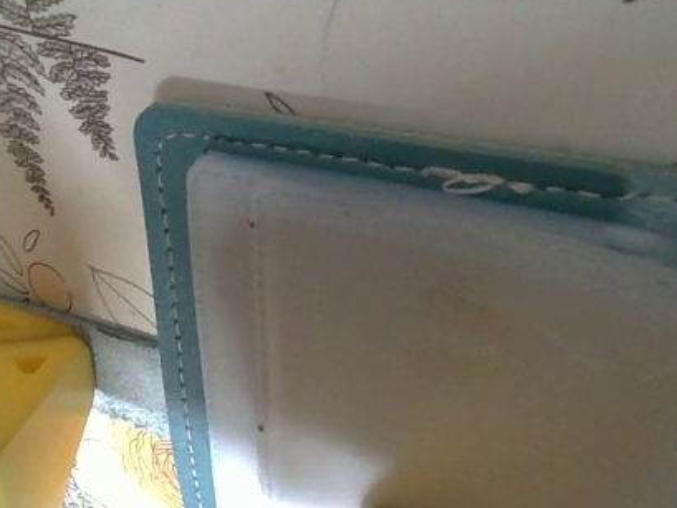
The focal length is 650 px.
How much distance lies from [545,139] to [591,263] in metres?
0.013

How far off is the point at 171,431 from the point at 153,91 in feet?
0.180

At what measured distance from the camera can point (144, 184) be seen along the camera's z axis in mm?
90

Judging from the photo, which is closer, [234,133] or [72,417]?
[234,133]

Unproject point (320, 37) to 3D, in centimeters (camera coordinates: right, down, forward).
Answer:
(-0.2, -2.4, 7.2)

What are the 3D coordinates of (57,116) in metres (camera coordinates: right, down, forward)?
(-0.042, -0.020, 0.094)

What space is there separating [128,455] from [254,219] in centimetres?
7.3

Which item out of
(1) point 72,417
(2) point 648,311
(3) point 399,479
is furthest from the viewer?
(1) point 72,417

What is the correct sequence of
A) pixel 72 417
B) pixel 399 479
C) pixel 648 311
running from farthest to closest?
pixel 72 417 > pixel 399 479 > pixel 648 311

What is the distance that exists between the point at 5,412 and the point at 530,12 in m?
0.082

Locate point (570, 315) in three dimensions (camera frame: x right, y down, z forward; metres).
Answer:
(0.023, 0.006, 0.067)

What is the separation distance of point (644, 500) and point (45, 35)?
3.74 inches

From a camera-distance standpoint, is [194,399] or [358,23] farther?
[194,399]

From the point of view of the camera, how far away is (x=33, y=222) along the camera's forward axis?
0.351ft

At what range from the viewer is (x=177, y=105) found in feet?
0.273

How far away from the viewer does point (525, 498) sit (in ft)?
0.252

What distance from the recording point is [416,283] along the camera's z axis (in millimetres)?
72

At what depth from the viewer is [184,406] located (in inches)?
3.95

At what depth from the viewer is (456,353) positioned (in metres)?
0.073

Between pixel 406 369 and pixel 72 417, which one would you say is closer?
pixel 406 369

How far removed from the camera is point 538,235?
2.58 inches

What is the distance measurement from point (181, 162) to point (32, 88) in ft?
0.097

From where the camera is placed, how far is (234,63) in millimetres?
78
